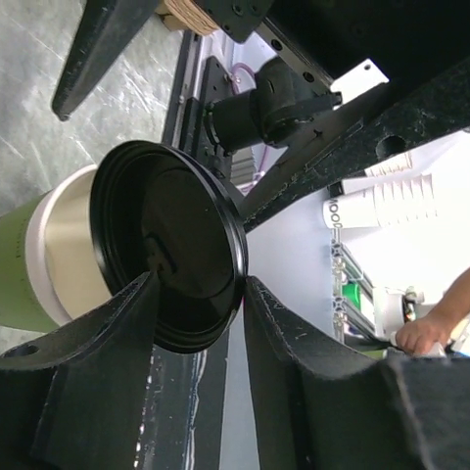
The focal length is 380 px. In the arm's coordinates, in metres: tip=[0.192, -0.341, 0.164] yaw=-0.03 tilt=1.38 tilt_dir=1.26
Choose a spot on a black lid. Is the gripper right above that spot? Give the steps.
Black lid: at (164, 217)
Where the gripper would land: (199, 282)
Gap right in the picture ≈ -0.008 m
Gap up in the picture ≈ 0.029 m
Picture right, in the arm's axes = (cos(yaw), sin(yaw)) = (cos(-0.03), sin(-0.03)) = (1.000, -0.030)
Picture up, in the arm's axes = (-sin(yaw), cos(yaw)) = (0.030, 1.000)
Move = gap right · picture right + gap up · picture up = -0.008 · (1.000, -0.030) + 0.029 · (0.030, 1.000) = (-0.007, 0.029) m
Target = tip + move = (0.192, -0.341) + (-0.007, 0.029) = (0.185, -0.312) m
Length of the move = √((-0.007)² + 0.029²) = 0.030 m
Lined up (within 0.02 m)? 0.030 ≥ 0.02, so no
